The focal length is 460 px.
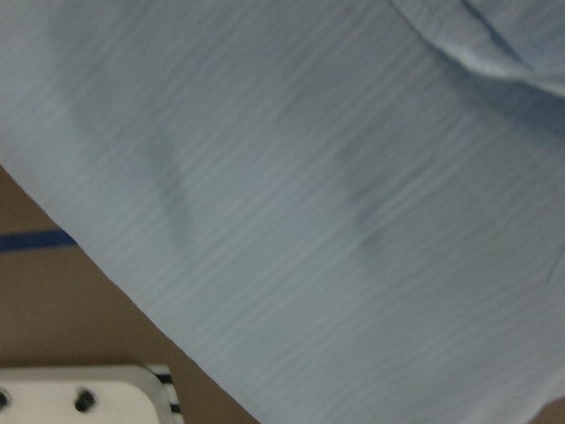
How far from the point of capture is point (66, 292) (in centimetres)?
25.7

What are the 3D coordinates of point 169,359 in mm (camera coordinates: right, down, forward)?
(-63, 82, 258)

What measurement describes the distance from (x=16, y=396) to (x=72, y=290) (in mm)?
89

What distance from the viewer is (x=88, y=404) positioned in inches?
10.79

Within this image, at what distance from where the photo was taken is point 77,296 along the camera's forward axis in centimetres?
25.6

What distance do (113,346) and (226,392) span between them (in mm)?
69

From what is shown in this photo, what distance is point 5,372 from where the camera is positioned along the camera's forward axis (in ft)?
0.930

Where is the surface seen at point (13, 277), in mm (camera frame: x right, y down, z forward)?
(-152, 37, 260)

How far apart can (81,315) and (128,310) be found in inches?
1.17

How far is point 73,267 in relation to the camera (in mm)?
250

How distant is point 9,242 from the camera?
253mm

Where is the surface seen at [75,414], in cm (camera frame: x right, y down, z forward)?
(-12.4, 12.2, 27.8)

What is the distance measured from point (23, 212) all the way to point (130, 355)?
0.098 meters

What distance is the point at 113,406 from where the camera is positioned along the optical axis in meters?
0.271

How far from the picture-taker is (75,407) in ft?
0.907

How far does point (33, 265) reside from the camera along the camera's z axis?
0.255 metres
